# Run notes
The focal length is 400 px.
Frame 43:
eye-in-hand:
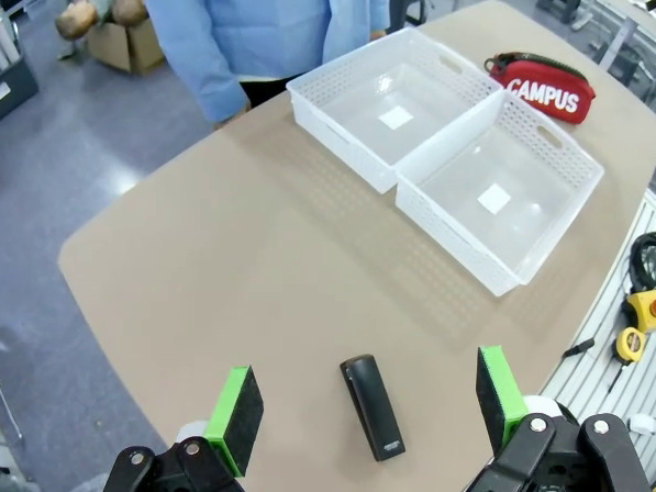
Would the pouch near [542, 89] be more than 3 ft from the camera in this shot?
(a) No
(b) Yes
(a)
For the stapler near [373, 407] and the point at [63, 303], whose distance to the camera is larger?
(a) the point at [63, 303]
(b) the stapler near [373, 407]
(a)
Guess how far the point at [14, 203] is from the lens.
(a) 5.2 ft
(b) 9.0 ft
(a)
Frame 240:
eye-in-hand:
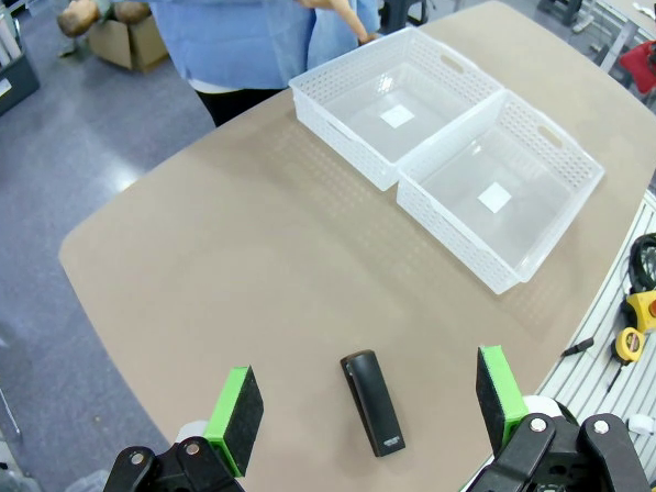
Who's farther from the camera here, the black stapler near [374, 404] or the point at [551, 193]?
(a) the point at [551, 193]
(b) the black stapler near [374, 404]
(a)
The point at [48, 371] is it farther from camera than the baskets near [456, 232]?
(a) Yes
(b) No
(a)
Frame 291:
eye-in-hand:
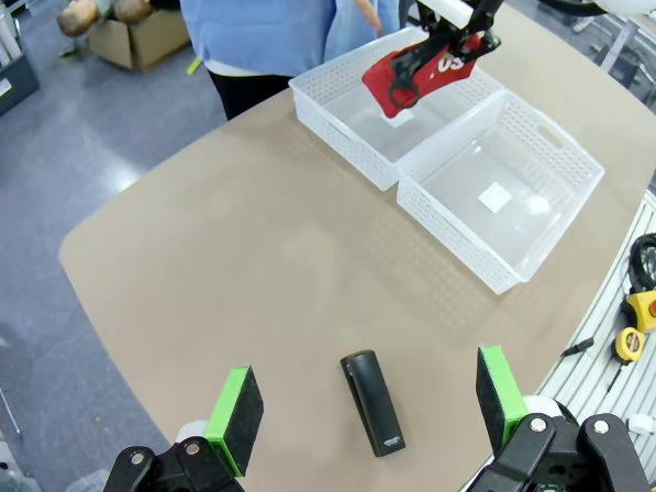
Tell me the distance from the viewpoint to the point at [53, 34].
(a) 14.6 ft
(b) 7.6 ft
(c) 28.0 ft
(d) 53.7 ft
(b)
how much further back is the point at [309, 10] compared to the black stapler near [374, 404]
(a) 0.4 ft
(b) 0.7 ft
(b)
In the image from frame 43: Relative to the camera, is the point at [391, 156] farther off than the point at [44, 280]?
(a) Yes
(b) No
(b)
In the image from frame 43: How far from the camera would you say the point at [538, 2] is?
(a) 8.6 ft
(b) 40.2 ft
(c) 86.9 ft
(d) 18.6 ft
(a)
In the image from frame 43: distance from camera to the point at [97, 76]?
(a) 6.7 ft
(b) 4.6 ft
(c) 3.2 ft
(a)
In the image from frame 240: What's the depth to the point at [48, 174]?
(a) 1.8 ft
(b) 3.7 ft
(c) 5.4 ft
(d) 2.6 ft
(c)
